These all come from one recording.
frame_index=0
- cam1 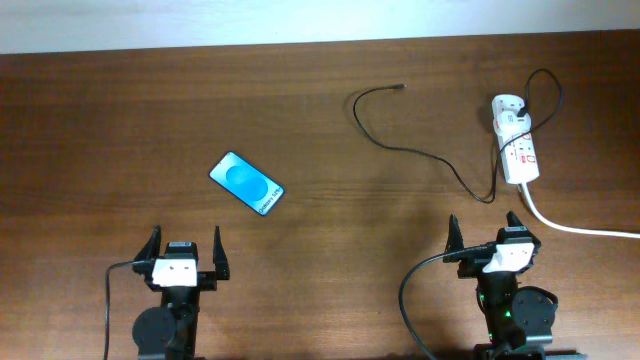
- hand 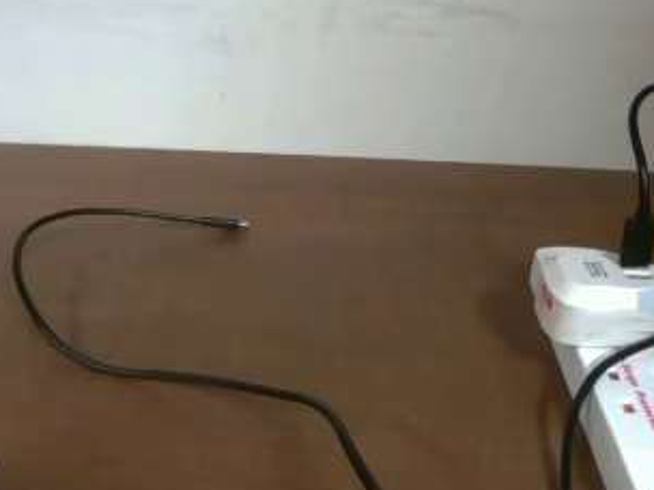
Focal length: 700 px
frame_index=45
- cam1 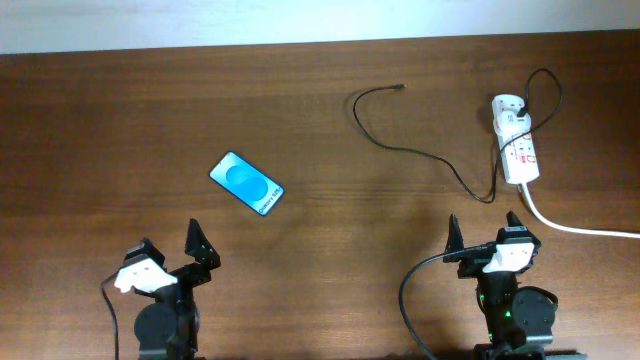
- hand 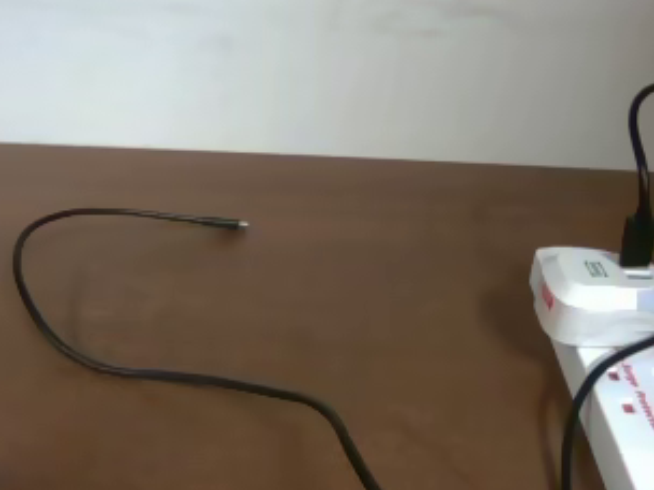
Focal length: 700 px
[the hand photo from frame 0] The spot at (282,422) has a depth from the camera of 34.5 cm.
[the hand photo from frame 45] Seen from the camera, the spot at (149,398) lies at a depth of 35.5 cm.
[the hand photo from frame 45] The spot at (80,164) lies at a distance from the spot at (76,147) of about 4.0 cm.
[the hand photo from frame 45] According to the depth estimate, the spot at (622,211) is 56.1 cm from the camera.
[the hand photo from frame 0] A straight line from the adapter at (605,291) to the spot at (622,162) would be 31.7 cm long.
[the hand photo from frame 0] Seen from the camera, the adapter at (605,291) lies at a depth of 35.6 cm.
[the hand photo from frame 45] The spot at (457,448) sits 33.6 cm from the camera.
